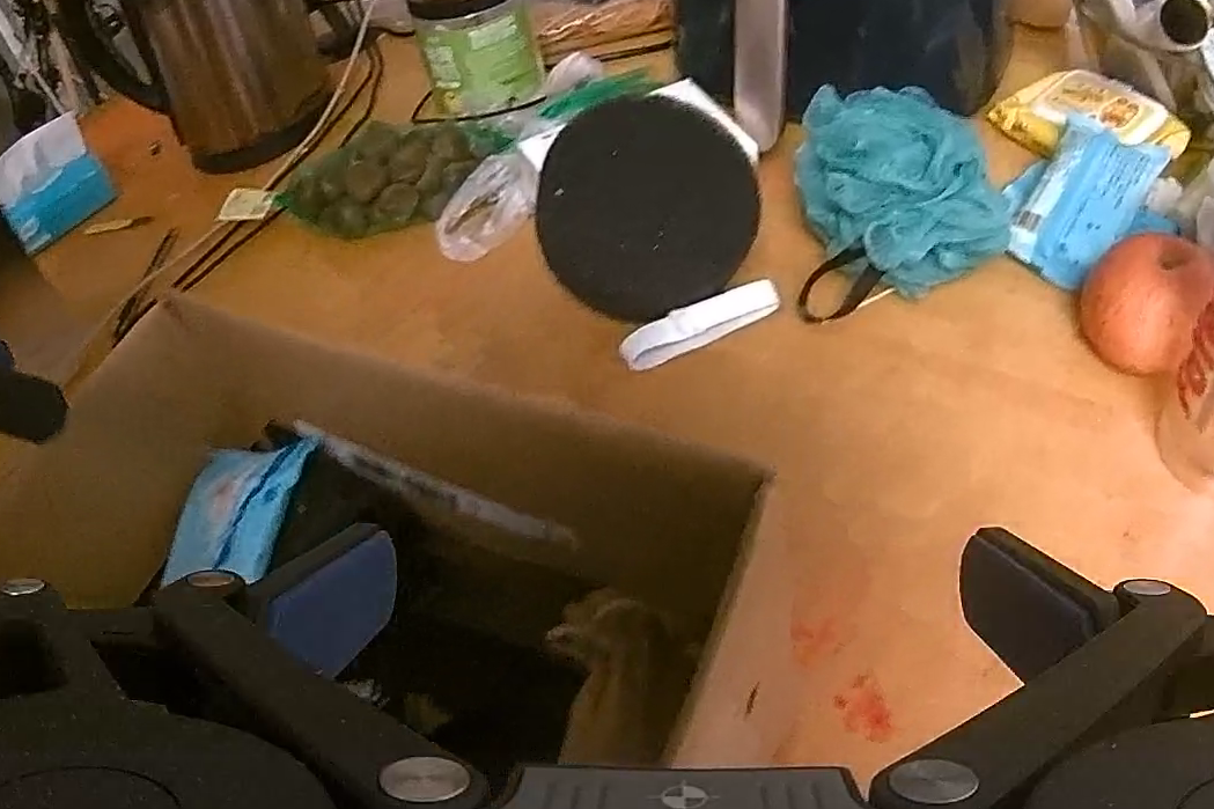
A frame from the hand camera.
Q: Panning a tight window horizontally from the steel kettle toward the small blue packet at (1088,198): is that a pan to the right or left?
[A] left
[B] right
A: [B] right
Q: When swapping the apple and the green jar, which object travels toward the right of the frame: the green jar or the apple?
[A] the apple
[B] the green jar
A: [B] the green jar
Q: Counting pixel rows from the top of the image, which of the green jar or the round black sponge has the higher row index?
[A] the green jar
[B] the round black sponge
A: [B] the round black sponge
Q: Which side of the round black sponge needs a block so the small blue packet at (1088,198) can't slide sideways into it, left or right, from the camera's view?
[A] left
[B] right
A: [B] right
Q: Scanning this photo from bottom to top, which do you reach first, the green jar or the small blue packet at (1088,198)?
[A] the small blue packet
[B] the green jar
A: [A] the small blue packet
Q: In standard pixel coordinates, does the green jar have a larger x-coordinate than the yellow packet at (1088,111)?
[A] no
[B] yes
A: [A] no
